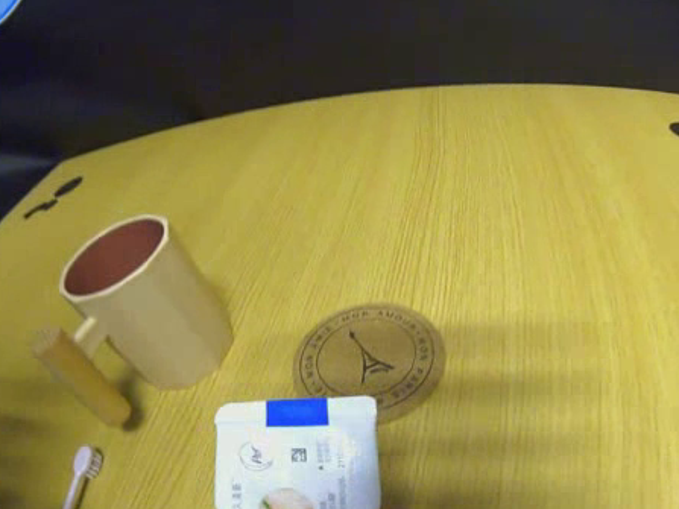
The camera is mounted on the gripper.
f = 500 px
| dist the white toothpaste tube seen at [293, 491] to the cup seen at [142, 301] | 7.2in |
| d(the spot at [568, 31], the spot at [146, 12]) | 20.2in |
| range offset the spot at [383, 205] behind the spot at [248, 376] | 4.7in |
